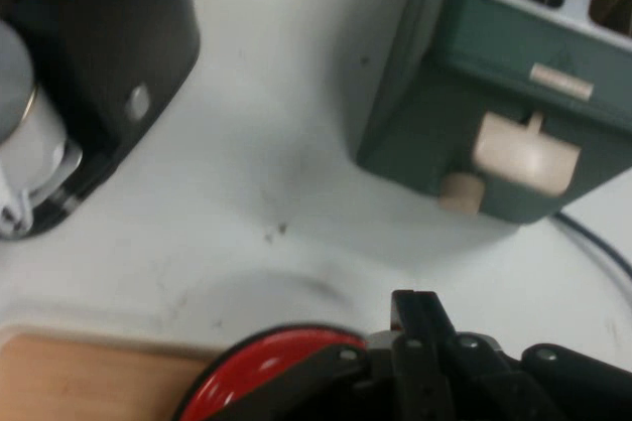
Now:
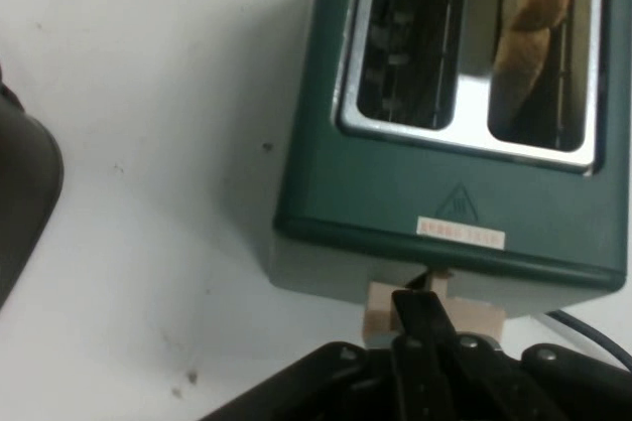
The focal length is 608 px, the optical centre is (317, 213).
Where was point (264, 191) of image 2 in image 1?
[357, 95]
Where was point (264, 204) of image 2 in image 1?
[356, 105]
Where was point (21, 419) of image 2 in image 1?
[141, 235]
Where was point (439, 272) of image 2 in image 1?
[538, 113]
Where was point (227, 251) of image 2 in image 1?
[322, 136]
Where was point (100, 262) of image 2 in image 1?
[218, 125]
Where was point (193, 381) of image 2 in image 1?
[282, 231]
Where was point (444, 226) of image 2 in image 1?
[551, 73]
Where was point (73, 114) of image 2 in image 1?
[209, 6]
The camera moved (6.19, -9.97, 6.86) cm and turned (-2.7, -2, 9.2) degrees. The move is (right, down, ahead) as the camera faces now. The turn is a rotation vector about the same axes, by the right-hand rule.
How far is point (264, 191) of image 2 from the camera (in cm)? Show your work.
In image 1: (357, 95)
Lens distortion: small
Corrected for the turn = (357, 95) rotated by (2.7, 2, -9.2) degrees = (357, 58)
Disparity in y = 58 − 191 = -133 px
Pixels from centre = 58 − 213 = -155 px
Depth = (focal length × move down − pixels from centre × move ahead) ÷ disparity = (608 × (-9.97) − (-155) × 6.86) ÷ (-133) = (-6061.76 − (-1063.3)) ÷ (-133) = -4998.46 ÷ (-133) = 37.6 cm
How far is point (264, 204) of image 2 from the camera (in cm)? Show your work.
In image 1: (356, 105)
Lens distortion: small
Corrected for the turn = (356, 105) rotated by (2.7, 2, -9.2) degrees = (357, 68)
Disparity in y = 68 − 204 = -136 px
Pixels from centre = 68 − 213 = -145 px
Depth = (focal length × move down − pixels from centre × move ahead) ÷ disparity = (608 × (-9.97) − (-145) × 6.86) ÷ (-136) = (-6061.76 − (-994.7)) ÷ (-136) = -5067.06 ÷ (-136) = 37.3 cm
